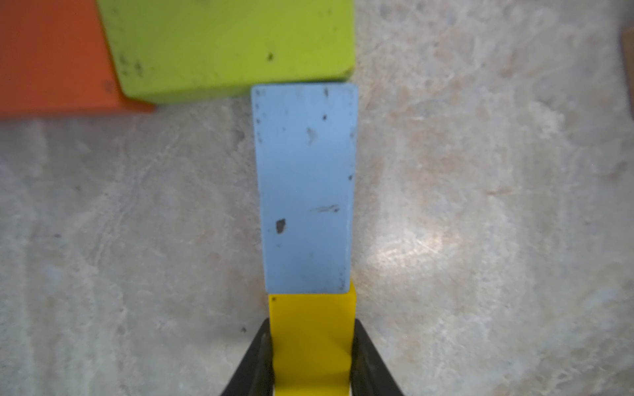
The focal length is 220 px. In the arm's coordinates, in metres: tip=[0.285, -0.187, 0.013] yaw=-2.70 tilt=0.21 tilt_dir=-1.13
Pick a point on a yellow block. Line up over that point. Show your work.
Yellow block: pixel (310, 359)
Going straight down, the gripper lands at: (312, 327)
Offset right in the picture ≈ -0.001 m
Offset up in the picture ≈ 0.000 m
Picture right, in the arm's axes = (cos(yaw), sin(yaw)) = (cos(-2.70), sin(-2.70)) = (-0.904, -0.427)
Picture up, in the arm's axes = (-sin(yaw), cos(yaw)) = (0.427, -0.904)
Move = offset right × picture right + offset up × picture up = -0.001 × (-0.904, -0.427) + 0.000 × (0.427, -0.904) = (0.001, 0.000) m
Target = tip + move = (0.285, -0.187) + (0.001, 0.000) = (0.286, -0.187) m
Distance to move = √(0.001² + 0.000²) = 0.001 m
Lined up before moving (within 0.02 m)? 0.001 < 0.02, so yes
